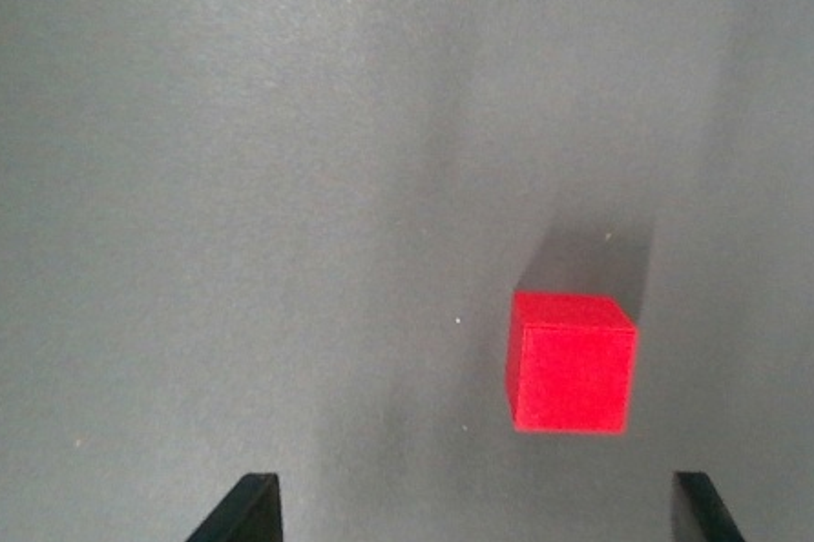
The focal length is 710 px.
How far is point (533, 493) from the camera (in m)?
0.262
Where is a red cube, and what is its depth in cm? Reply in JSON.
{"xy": [570, 342], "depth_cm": 20.7}
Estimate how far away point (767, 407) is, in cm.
26.5
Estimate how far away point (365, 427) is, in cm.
25.0
